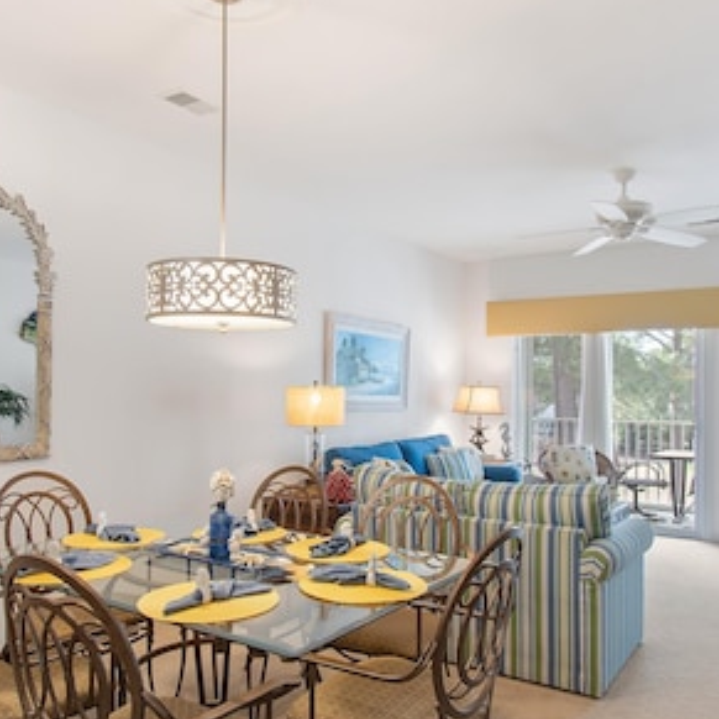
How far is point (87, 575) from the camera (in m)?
2.428
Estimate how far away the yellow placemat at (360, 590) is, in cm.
218.9
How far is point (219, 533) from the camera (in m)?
2.554
